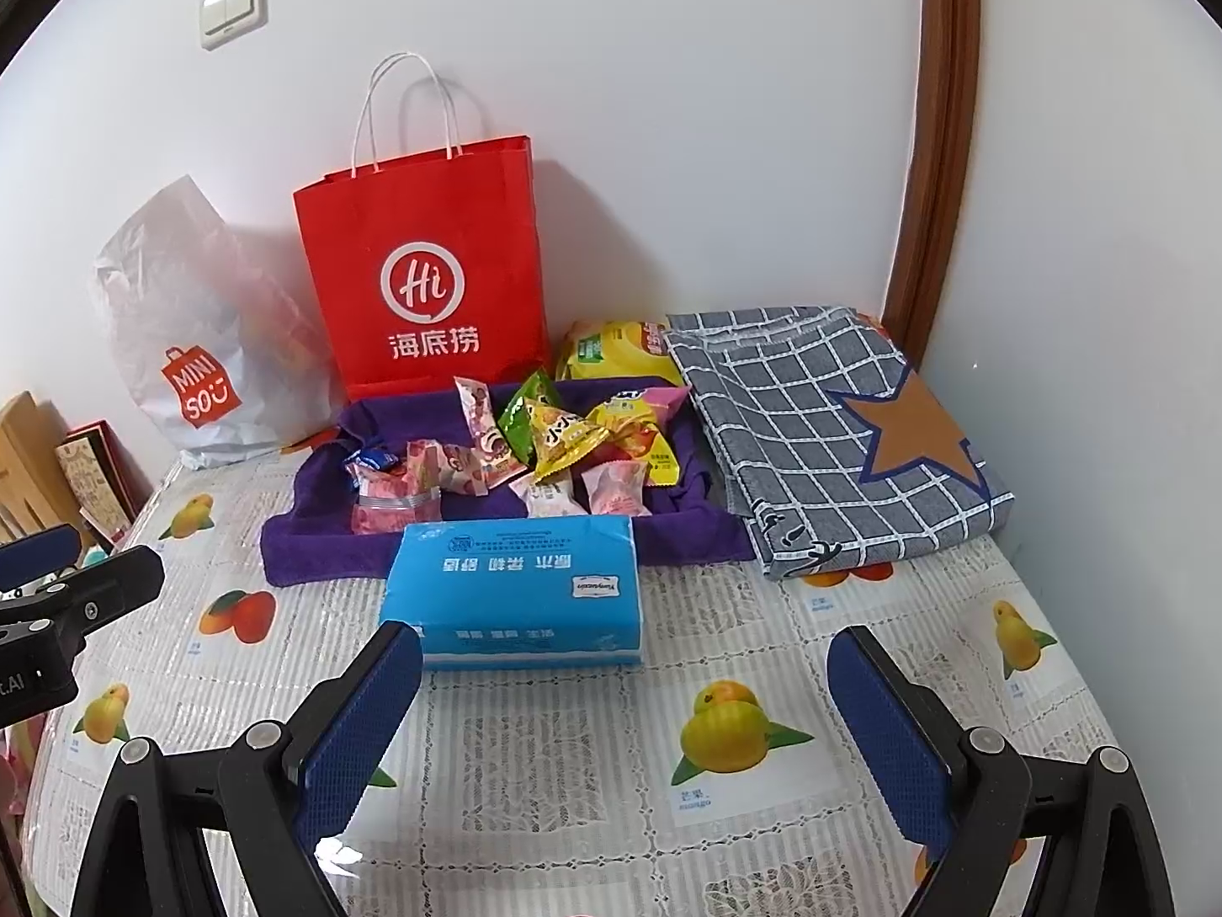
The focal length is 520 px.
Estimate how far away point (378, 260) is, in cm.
41.0
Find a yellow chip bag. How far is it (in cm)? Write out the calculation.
Pixel: (565, 437)
Edge pixels: (534, 440), (608, 430)
Apparent size = sqrt((608 - 534)**2 + (440 - 430)**2) = 75 px
Real size ~ 6.1 cm
Depth = focal length * real size / apparent size = 520 * 6.1 / 75 = 42.3 cm
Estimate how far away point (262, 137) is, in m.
0.362
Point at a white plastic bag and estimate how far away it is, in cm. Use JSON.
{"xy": [220, 357], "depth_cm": 39.1}
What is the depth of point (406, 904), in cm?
18.8
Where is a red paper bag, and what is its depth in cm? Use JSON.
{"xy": [421, 247], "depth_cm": 40.7}
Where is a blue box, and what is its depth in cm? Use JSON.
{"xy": [491, 593], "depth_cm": 28.5}
